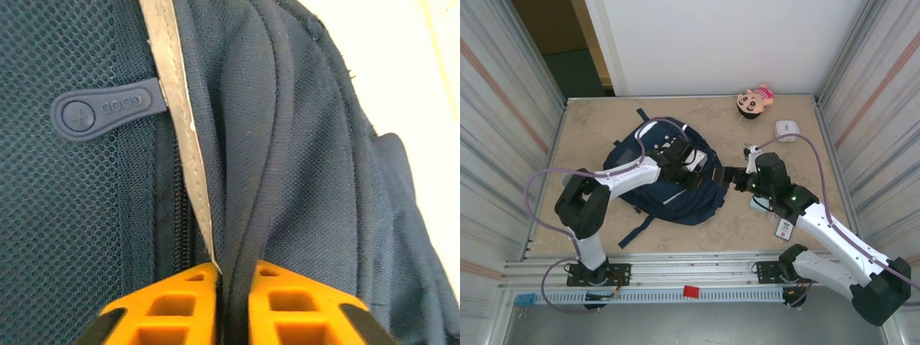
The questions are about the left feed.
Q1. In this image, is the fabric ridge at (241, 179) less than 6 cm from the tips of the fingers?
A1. yes

